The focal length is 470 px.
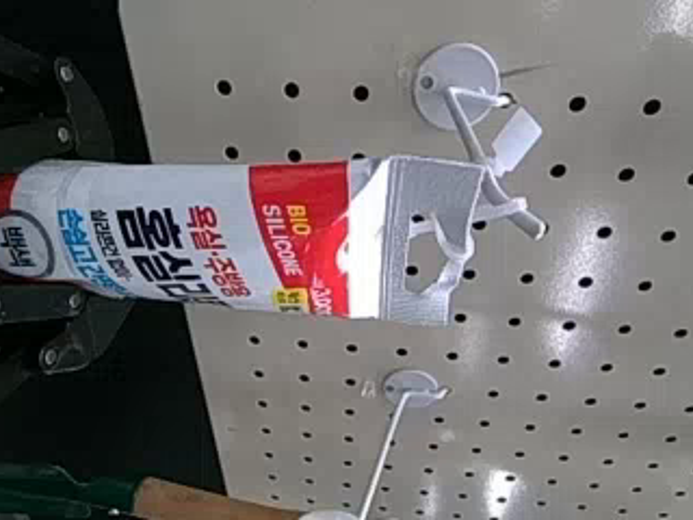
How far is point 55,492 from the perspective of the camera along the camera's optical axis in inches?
8.55

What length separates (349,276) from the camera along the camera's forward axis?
9.5cm

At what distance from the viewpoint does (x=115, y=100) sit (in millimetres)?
217

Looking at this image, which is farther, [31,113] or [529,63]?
[529,63]

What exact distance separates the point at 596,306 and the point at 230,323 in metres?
0.199

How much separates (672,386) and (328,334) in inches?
7.87

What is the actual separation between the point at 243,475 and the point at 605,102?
0.342m

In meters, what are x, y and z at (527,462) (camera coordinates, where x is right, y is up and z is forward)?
(0.123, -0.138, 0.319)

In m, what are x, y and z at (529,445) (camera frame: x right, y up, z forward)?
(0.121, -0.122, 0.309)

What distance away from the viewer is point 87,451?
16.24 inches

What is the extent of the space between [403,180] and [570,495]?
340 millimetres

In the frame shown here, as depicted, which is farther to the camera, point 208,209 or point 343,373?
point 343,373

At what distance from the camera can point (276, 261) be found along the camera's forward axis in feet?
0.307

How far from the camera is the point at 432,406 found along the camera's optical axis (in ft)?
0.969

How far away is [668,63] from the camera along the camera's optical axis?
0.176 m

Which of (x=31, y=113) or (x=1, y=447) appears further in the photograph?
(x=1, y=447)

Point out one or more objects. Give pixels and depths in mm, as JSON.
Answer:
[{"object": "hook", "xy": [466, 131], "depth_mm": 144}, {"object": "tube", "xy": [208, 232], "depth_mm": 93}]

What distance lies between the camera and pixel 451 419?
301 millimetres
